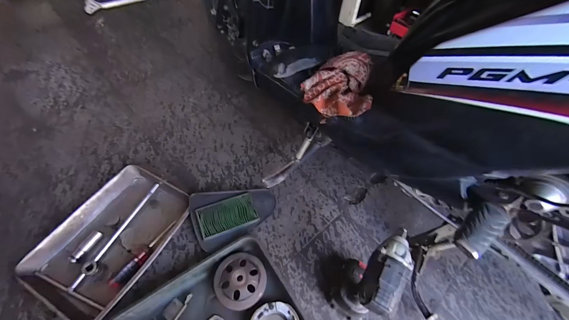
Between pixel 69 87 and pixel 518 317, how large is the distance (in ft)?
5.036

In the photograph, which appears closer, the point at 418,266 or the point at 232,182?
the point at 418,266

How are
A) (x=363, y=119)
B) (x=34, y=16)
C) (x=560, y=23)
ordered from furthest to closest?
(x=34, y=16) > (x=363, y=119) > (x=560, y=23)

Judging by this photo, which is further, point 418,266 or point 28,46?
point 28,46

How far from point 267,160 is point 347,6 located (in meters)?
0.943

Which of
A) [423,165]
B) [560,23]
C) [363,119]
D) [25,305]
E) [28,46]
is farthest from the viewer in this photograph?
[28,46]

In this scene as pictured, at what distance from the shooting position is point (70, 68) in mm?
979

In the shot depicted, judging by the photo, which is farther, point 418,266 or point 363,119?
point 418,266

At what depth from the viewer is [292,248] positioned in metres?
0.639

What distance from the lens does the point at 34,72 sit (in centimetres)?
94.5

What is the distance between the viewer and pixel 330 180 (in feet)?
2.498

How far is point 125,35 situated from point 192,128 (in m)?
0.668

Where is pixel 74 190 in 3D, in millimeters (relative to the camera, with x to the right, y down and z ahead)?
(-593, 87, 696)

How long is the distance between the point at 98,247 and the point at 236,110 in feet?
1.893

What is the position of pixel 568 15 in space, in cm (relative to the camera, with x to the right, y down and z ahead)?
(25.1, -12.8, 21.8)

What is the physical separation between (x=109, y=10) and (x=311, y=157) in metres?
1.249

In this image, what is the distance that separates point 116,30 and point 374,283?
1.420 metres

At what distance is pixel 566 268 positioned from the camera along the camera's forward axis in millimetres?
411

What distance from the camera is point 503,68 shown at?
0.270 metres

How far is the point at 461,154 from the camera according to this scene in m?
0.325

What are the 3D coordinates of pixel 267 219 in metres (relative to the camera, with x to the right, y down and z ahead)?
(-0.046, 0.164, 0.678)

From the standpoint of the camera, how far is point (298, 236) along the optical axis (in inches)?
25.83

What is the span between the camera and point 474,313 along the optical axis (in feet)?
1.885
